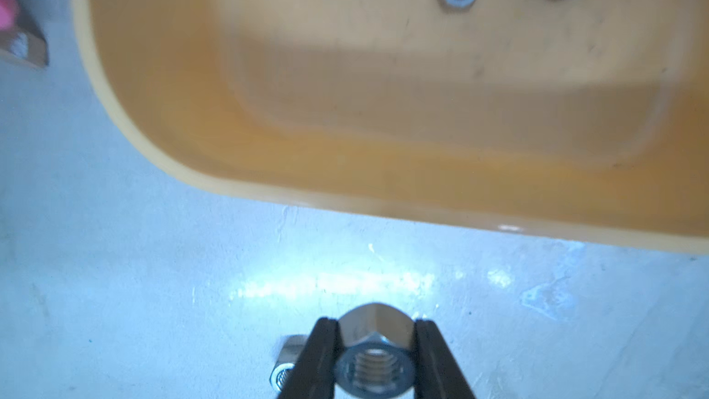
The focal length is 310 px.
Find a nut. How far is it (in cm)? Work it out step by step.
Pixel: (373, 366)
Edges: (343, 351), (412, 351)
Size in pixels = 412 - 343 = 69 px
Physical size ≈ 1.8 cm
Depth = focal length × physical size / size in pixels = 310 × 1.8 / 69 = 8.1 cm
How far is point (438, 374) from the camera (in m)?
0.071
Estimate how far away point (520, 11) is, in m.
0.149
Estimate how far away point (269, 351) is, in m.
0.189
